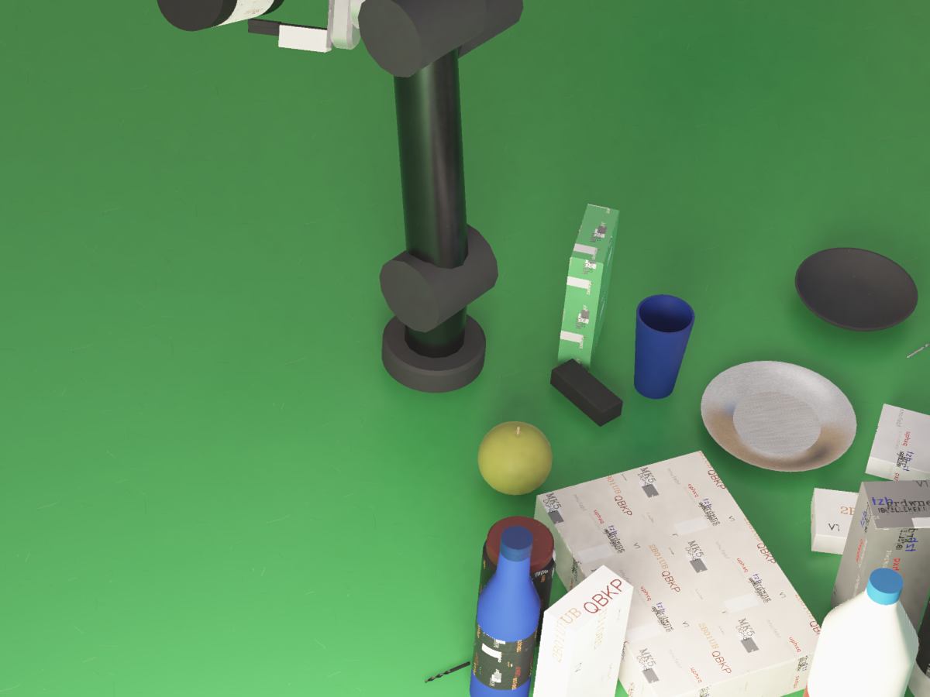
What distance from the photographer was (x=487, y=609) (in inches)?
85.49

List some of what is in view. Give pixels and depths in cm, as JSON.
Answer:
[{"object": "cup", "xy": [660, 343], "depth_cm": 253.1}]

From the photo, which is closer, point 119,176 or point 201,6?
point 201,6

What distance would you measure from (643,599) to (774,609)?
0.436 feet

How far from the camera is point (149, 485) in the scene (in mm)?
2457

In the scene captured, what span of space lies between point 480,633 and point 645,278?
690 millimetres

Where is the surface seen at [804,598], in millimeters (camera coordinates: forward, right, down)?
(2399, 357, 263)

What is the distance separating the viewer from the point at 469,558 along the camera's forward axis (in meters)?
2.41

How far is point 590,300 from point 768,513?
0.31 meters

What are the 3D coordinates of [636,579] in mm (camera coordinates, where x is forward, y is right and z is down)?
(2327, 175, 236)

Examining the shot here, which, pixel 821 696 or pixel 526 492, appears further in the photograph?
pixel 526 492

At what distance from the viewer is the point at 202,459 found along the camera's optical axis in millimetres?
2490

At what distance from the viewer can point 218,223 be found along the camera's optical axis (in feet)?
9.11

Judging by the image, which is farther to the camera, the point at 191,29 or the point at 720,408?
the point at 720,408

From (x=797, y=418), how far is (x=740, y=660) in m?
0.42

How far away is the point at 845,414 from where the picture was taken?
258.3 centimetres

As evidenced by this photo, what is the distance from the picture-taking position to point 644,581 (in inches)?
91.54

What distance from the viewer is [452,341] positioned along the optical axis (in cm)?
257.0
